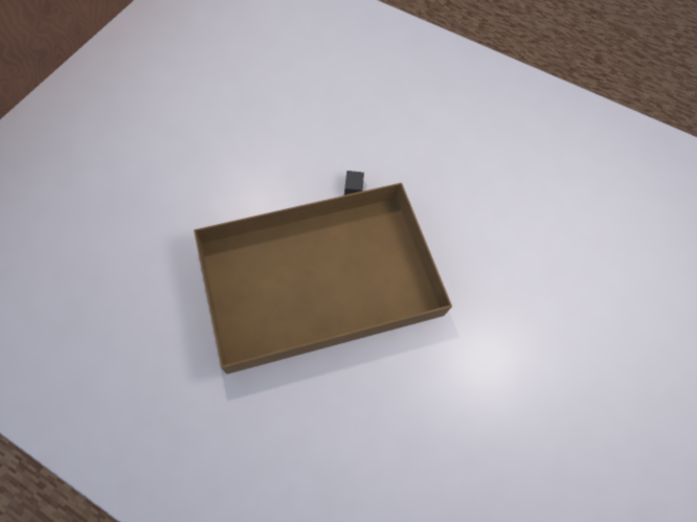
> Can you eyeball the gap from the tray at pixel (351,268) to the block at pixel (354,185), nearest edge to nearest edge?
1.6 centimetres
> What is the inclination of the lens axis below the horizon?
65°
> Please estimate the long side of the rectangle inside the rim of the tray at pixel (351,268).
34.1 centimetres
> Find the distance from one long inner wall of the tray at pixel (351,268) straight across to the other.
22.0 centimetres
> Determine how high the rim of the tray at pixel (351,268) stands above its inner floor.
4.3 centimetres
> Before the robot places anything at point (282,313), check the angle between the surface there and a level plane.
0°
